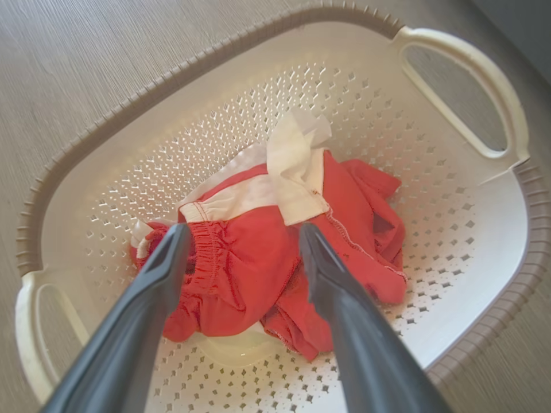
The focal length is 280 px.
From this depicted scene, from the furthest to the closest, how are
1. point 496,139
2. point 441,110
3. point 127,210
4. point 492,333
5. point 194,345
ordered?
point 496,139 → point 194,345 → point 127,210 → point 441,110 → point 492,333

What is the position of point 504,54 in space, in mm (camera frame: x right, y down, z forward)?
(271, -179, 335)

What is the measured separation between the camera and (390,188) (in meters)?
0.259

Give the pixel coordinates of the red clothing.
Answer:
(255, 258)

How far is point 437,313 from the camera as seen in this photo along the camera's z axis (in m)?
0.204

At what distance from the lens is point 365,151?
26.8cm

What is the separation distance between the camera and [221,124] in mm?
226

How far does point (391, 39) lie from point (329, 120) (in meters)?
0.084

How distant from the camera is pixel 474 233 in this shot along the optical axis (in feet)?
0.683

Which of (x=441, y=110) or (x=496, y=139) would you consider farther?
(x=496, y=139)

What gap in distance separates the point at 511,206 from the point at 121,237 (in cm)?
28.2

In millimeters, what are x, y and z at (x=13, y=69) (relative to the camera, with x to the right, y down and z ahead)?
(-372, -196, 354)

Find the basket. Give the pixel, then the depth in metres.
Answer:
[461,241], 0.218 metres

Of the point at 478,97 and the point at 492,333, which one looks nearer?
the point at 492,333

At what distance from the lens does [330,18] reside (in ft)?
0.620

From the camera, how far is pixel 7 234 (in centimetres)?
30.6

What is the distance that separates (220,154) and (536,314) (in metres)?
0.387

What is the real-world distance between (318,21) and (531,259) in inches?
7.89

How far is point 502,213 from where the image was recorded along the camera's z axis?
0.188m
